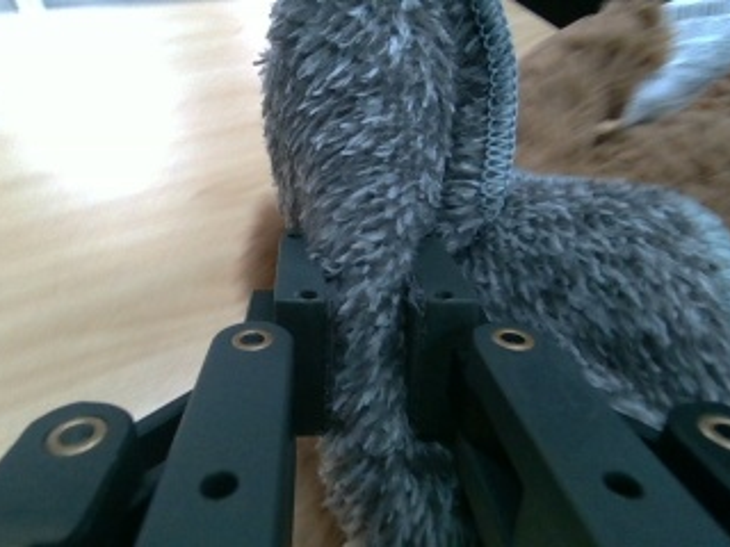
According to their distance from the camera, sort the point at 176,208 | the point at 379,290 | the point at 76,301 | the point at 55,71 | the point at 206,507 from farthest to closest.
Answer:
the point at 55,71 > the point at 176,208 > the point at 76,301 > the point at 379,290 > the point at 206,507

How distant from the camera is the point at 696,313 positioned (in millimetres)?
104

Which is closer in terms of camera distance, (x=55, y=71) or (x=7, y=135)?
(x=7, y=135)

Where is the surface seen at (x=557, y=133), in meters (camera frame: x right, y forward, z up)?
(0.077, 0.206, 0.057)

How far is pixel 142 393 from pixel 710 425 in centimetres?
17.9

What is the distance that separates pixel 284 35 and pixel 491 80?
0.169 ft

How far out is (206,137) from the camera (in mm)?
291

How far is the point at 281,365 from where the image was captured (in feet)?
0.233

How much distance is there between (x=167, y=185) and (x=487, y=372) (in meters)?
0.230

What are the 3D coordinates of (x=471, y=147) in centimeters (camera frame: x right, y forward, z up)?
(2.6, 12.3, 3.1)

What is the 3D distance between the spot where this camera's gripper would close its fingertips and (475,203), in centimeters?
3.5

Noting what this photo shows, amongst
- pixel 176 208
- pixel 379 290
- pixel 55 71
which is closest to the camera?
pixel 379 290

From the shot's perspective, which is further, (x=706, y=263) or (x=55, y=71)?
(x=55, y=71)

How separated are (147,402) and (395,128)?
0.146 meters

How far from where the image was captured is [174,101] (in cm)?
30.5

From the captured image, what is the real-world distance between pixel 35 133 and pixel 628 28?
290mm

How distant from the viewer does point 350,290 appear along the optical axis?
9.4 cm

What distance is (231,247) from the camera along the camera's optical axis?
0.243 m

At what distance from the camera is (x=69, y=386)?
0.179 metres

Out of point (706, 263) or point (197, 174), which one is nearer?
point (706, 263)

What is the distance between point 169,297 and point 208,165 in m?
0.094

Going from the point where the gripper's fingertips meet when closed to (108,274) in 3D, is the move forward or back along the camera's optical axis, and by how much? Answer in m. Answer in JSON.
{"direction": "forward", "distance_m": 0.106}

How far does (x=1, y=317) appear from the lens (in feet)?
0.616

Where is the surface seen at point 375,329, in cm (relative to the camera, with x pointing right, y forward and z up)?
(0.2, 9.2, -1.0)

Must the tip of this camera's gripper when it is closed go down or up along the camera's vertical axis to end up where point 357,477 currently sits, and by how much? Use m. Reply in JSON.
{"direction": "down", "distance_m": 0.041}

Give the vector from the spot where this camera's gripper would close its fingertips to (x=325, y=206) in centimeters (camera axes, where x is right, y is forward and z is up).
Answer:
(-0.4, -0.8, 0.9)

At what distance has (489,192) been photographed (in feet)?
0.399
